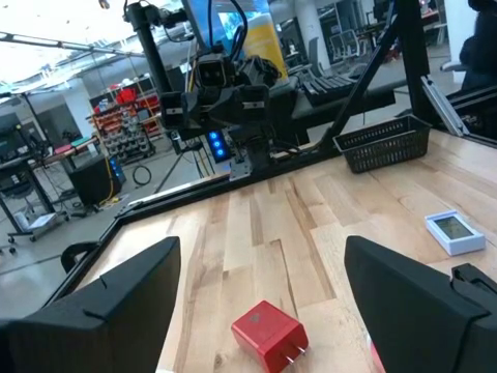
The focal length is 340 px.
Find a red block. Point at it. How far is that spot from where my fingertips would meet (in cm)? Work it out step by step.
Where the fingertips would meet: at (266, 248), depth ≈ 11.0 cm
Red block: at (269, 334), depth ≈ 28.7 cm
Ahead = object depth - fingertip depth = 28.7 - 11.0 = 17.7 cm
Right of the fingertips ≈ 2.0 cm
Down from the fingertips ≈ 10.5 cm
Distance = sqrt(ahead^2 + right^2 + down^2) = sqrt(17.7^2 + 2.0^2 + 10.5^2) = 20.7 cm
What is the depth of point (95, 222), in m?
4.21
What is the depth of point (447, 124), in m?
0.64
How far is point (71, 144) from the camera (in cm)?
481.2
